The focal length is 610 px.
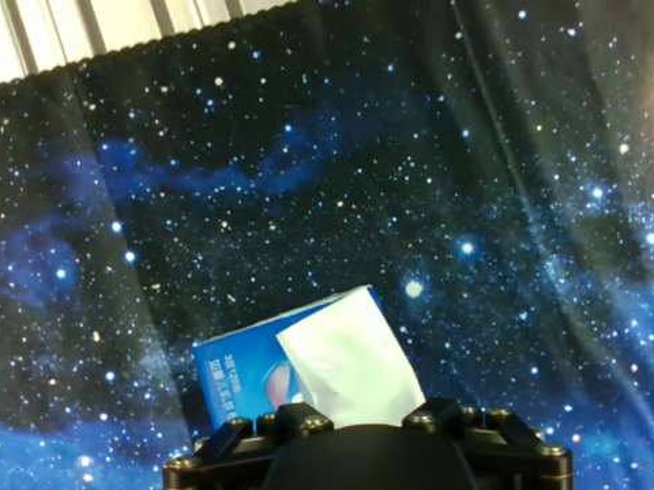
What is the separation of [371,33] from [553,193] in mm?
137

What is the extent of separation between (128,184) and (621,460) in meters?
0.313

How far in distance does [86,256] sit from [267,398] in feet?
0.450

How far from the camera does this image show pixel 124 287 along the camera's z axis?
0.350 m

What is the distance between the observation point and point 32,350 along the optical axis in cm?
35.2

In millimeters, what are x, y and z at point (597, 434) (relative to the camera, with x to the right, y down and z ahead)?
(149, 105, 329)

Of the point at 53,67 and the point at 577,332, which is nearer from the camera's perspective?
the point at 577,332

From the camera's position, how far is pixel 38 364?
1.152ft

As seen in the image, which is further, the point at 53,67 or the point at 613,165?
the point at 53,67

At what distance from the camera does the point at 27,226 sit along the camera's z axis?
355 millimetres

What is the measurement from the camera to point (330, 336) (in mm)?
283

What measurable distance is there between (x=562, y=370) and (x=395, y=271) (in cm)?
10.7

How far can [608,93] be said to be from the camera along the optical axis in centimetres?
34.0

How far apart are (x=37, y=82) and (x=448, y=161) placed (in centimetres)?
23.5

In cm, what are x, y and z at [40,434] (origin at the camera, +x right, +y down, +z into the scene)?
(-15.6, 10.4, 34.8)

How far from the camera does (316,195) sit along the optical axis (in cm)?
34.6

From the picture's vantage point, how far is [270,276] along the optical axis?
0.346m

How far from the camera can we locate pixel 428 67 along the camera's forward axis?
0.346 meters

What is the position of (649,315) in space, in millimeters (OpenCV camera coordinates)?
(179, 39, 331)

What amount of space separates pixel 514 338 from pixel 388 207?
101 mm

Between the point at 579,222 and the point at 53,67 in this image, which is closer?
the point at 579,222
